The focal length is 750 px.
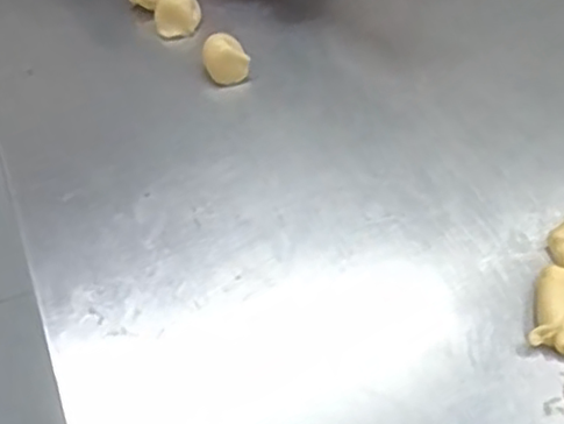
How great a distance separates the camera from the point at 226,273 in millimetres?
467

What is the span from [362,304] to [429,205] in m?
0.089

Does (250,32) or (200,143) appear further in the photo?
(250,32)

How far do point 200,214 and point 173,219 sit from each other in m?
0.018

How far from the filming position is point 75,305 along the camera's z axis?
45.2 cm

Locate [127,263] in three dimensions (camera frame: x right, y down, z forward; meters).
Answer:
(-0.099, 0.033, 0.472)

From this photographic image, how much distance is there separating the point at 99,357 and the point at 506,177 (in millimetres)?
290

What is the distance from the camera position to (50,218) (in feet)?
1.625

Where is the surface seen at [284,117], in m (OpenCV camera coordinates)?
(0.001, -0.069, 0.548)

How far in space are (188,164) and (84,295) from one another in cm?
12.0

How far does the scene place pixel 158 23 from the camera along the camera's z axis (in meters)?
0.601

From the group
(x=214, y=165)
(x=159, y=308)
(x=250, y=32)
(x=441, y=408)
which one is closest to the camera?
(x=441, y=408)

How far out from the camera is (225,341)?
44.0 cm

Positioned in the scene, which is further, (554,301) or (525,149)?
(525,149)

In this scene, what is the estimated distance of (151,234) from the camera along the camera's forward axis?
0.484 meters

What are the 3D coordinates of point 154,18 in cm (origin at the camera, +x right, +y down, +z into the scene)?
(-10.4, -15.7, 60.7)

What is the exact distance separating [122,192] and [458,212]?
22.3 cm

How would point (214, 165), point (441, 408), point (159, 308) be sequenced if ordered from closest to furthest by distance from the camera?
point (441, 408)
point (159, 308)
point (214, 165)

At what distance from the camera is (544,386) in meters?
0.421

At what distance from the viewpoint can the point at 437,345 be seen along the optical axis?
435 millimetres

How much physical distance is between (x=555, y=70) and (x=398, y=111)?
12.3 centimetres

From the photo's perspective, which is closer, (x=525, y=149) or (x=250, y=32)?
(x=525, y=149)

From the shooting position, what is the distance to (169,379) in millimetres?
428
